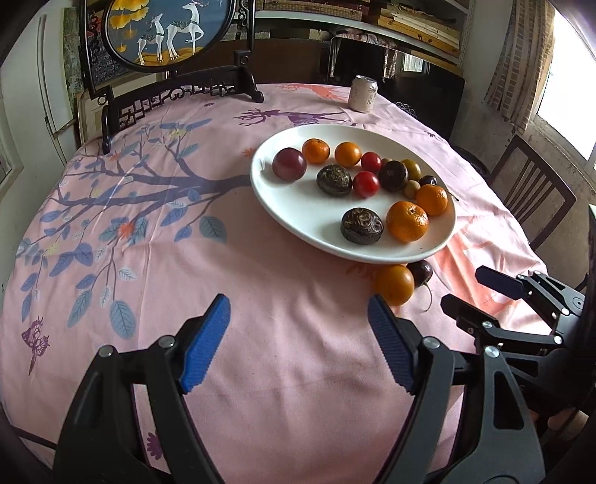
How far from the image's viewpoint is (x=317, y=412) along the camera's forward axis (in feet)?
0.416

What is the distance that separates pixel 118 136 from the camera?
36.3cm

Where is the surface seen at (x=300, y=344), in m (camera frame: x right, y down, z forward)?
(0.002, 0.083, 0.162)

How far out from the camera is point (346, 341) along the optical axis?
16.6 cm

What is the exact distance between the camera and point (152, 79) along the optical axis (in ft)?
2.647

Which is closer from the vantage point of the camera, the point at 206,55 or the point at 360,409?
the point at 360,409

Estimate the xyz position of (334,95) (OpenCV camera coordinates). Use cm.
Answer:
(10.5, -40.6, 56.9)

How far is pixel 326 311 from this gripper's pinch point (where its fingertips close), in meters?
0.062

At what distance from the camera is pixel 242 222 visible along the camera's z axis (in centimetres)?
23.3

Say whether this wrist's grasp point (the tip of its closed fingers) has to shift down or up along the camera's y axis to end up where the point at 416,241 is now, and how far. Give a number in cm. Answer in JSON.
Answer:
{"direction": "up", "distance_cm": 2.9}

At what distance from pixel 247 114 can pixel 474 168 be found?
138.9 cm

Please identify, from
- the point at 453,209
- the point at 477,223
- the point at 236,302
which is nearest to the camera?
the point at 236,302

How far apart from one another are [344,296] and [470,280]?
161 millimetres

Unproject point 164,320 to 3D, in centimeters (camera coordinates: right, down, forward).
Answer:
(-11.0, 7.0, 15.8)

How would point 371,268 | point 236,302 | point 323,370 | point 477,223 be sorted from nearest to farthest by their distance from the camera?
point 323,370 < point 236,302 < point 371,268 < point 477,223

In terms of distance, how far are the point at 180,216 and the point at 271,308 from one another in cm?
14.5

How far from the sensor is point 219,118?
1.294ft

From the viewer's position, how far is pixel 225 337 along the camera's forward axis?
159mm

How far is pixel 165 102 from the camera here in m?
0.471

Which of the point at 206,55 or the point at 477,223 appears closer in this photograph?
the point at 477,223

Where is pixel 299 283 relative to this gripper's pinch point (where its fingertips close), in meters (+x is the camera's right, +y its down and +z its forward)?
(0.001, 0.006, 0.065)

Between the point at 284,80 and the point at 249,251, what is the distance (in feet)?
3.818

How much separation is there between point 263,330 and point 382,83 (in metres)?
2.802

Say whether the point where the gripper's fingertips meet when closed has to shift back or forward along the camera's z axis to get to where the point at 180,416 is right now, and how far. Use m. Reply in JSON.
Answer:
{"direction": "back", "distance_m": 0.089}

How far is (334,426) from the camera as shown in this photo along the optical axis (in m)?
0.119

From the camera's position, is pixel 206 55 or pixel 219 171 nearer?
pixel 219 171

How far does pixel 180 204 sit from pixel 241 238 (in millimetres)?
95
